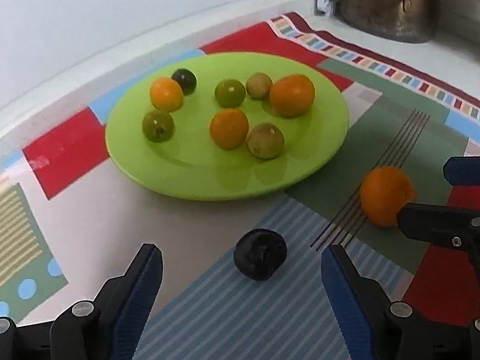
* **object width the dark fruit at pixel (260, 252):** 2.7 centimeters.
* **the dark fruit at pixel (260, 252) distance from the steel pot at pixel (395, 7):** 44.7 centimeters.
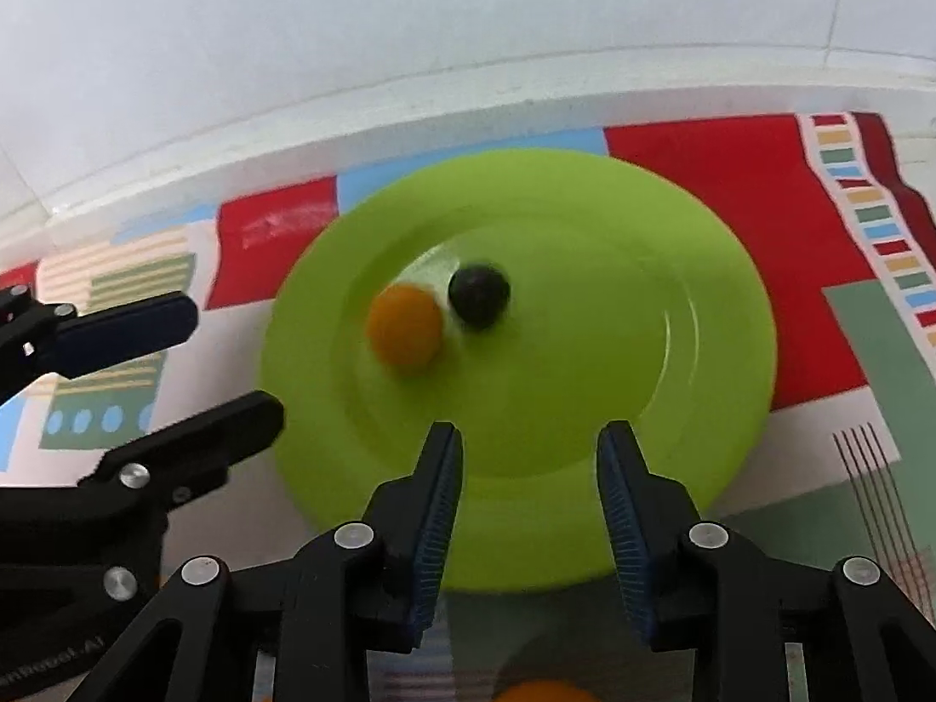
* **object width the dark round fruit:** 2.6 centimeters.
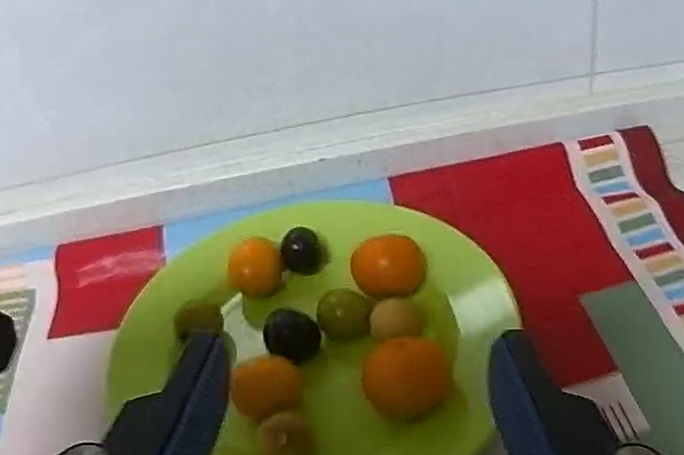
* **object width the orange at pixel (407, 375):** 4.1 centimeters.
